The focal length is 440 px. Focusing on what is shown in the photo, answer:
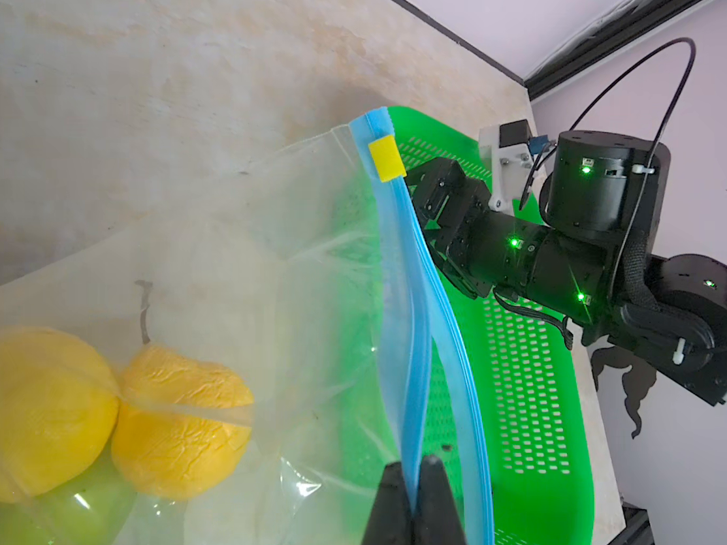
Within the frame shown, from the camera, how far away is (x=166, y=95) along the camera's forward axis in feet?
1.143

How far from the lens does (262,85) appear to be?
0.405m

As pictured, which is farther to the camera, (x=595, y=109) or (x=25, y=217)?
(x=595, y=109)

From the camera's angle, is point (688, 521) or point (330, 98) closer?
point (330, 98)

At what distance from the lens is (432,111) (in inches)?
22.45

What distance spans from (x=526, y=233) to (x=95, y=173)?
0.996 ft

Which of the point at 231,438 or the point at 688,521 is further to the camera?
the point at 688,521

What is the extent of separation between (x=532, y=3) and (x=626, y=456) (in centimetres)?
71.3

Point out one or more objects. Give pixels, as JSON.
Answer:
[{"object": "yellow slider", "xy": [385, 158]}, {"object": "zipper", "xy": [402, 300]}]

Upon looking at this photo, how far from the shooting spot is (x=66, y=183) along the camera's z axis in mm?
296

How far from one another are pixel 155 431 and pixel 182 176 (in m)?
0.198

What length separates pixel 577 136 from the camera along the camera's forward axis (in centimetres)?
27.1

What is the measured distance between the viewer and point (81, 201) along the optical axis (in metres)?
0.299

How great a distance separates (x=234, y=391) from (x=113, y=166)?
0.617 feet

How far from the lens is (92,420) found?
20.2 centimetres

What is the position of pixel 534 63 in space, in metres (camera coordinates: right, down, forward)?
(0.335, -0.381, 0.794)

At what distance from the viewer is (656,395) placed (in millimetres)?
665

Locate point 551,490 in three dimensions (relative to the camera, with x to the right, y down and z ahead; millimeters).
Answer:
(188, 200, 431)
